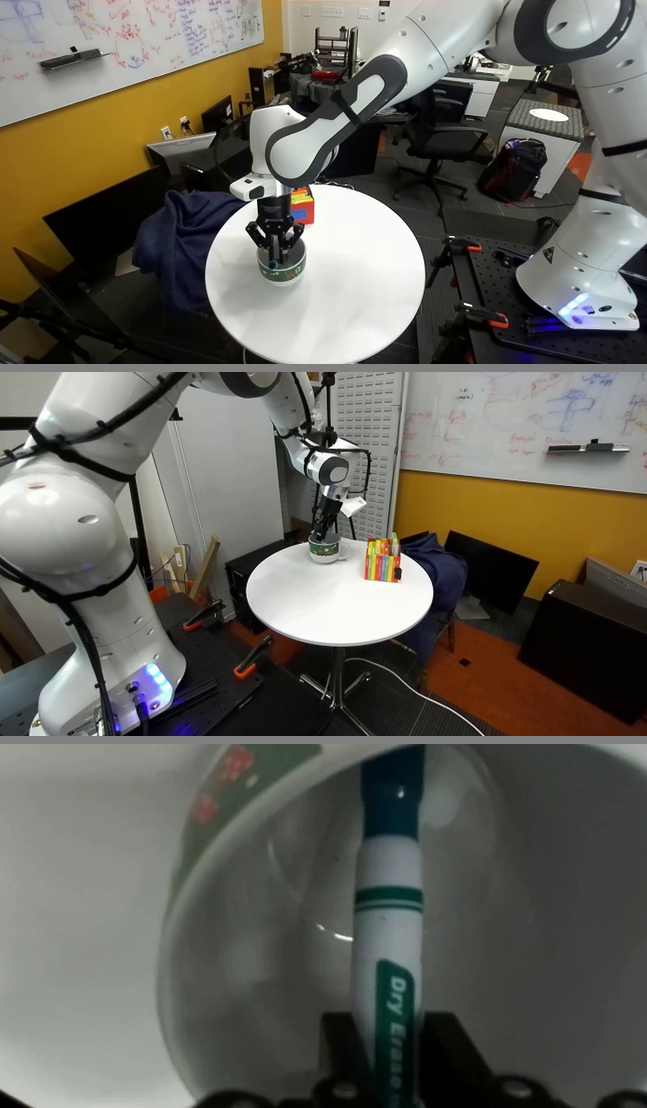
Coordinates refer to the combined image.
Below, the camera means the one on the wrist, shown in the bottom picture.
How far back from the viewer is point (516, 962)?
0.21 metres

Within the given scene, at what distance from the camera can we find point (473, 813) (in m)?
0.22

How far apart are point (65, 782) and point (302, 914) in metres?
0.08

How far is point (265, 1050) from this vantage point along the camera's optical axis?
196 mm

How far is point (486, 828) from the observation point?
222 millimetres

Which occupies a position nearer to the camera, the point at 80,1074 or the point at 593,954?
the point at 593,954

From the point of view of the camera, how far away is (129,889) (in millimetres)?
232

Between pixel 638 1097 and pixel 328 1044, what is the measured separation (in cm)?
5.9

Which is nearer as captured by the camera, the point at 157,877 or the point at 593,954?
the point at 593,954

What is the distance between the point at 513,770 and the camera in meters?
0.20

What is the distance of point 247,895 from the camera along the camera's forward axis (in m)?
0.22

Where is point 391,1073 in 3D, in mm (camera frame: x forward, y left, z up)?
(164, -15, -34)

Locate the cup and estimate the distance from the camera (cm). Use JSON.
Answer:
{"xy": [611, 894], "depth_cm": 18.1}

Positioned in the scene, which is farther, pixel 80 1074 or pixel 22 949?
pixel 80 1074

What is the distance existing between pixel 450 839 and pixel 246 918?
6.7 centimetres

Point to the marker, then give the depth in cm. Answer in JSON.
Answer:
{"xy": [387, 867], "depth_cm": 17.6}

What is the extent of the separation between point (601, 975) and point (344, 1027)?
7.2cm

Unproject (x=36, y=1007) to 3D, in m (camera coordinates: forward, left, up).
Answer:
(0.253, 0.106, -0.030)

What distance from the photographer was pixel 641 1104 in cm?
12.4
